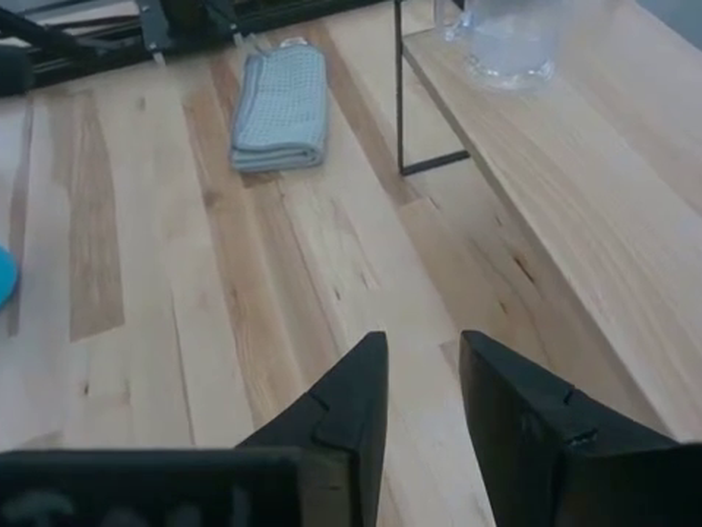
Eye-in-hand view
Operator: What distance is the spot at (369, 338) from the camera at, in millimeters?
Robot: 98 mm
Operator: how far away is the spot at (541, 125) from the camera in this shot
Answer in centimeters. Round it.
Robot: 30 cm
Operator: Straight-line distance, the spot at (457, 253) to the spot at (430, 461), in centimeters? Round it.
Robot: 18 cm
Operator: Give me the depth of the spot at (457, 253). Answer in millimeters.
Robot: 430 mm
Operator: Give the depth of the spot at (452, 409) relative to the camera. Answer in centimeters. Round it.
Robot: 35 cm
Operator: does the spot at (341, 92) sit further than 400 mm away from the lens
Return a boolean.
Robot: true
